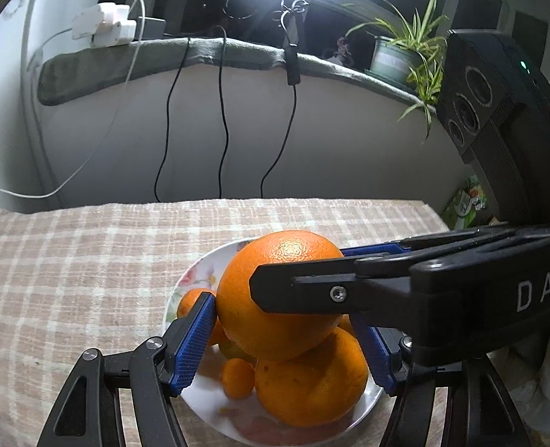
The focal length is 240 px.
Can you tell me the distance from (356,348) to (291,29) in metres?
1.174

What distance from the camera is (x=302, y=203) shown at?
0.337 m

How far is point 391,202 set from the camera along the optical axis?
1.330ft

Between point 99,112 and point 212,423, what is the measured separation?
429 millimetres

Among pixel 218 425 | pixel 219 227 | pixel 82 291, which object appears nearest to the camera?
pixel 218 425

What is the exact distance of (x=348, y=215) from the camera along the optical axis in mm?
339

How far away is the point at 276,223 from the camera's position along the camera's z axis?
294mm

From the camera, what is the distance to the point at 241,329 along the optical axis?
9.6 cm

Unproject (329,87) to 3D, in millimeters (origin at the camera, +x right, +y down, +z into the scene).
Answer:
(92, -236, 357)

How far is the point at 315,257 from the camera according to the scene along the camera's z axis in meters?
0.105

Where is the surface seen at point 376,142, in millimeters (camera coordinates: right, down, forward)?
(213, -175, 456)

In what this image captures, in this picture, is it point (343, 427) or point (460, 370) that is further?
point (343, 427)

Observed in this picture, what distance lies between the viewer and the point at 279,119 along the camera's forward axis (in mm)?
379

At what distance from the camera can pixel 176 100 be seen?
311 millimetres

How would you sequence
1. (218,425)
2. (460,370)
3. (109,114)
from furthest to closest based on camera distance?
(109,114) → (218,425) → (460,370)

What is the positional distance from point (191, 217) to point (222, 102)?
0.191 m

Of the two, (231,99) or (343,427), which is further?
(231,99)

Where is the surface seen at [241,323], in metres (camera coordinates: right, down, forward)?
(-0.015, 0.043, 0.096)

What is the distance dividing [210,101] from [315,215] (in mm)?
240

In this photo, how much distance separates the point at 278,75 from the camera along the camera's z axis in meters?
0.326

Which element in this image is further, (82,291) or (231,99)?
(231,99)

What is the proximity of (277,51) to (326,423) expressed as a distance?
43.7 cm

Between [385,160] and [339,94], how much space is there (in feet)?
0.679
